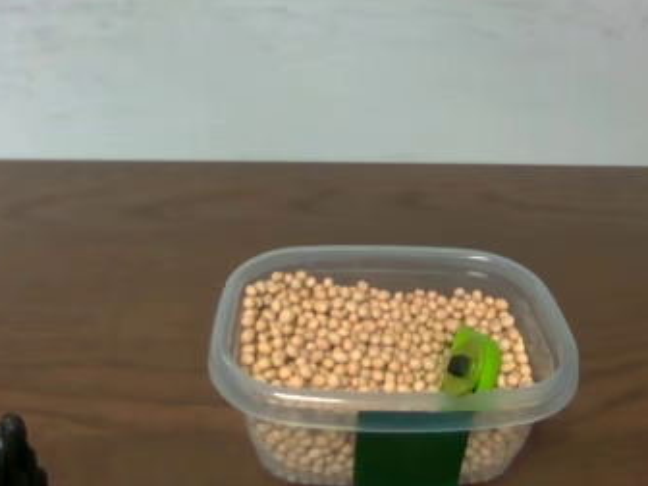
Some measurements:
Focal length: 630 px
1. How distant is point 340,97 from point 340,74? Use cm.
2.1 centimeters.
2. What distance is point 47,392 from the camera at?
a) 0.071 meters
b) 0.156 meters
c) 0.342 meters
c)
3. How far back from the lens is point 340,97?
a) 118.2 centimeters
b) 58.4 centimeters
b)
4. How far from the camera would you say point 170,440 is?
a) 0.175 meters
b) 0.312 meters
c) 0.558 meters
b)
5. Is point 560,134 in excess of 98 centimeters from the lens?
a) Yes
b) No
b)
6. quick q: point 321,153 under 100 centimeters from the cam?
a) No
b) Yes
b)
